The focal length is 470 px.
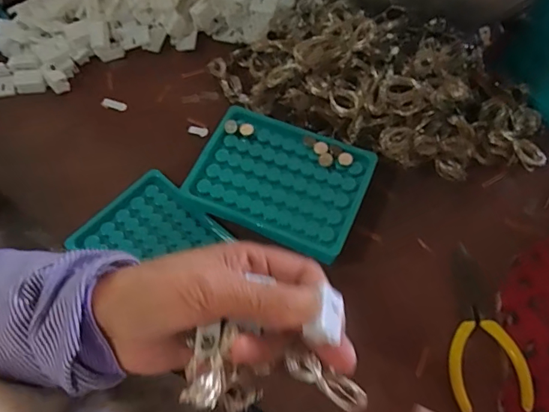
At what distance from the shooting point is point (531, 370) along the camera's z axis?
12.37 inches

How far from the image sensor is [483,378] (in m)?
0.316

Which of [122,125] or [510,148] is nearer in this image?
[510,148]

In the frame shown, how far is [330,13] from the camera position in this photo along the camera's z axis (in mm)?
438

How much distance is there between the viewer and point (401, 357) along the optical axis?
33.2 cm

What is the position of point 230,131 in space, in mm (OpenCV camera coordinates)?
(-37, -61, 393)

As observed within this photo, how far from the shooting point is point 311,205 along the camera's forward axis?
36.2 cm

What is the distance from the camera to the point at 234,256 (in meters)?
0.276

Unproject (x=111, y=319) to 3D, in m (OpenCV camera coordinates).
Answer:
(-0.088, 0.062, 0.253)

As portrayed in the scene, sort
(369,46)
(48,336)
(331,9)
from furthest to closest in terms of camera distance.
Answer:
(331,9) > (369,46) > (48,336)

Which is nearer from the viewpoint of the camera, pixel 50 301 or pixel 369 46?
pixel 50 301

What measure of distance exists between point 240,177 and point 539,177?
247 mm

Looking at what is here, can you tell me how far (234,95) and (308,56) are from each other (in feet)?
0.274

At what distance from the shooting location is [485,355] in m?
0.323

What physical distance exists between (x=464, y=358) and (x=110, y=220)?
0.291m

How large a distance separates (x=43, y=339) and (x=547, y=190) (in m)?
0.380

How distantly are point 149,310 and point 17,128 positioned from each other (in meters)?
0.298

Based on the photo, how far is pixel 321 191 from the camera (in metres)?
0.367

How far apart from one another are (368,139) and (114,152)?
227mm

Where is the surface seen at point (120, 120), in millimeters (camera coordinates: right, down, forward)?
(-144, -79, 446)

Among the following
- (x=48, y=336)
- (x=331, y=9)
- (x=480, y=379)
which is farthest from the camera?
(x=331, y=9)

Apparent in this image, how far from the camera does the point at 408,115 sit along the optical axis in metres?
0.372

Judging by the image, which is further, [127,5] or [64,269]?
[127,5]
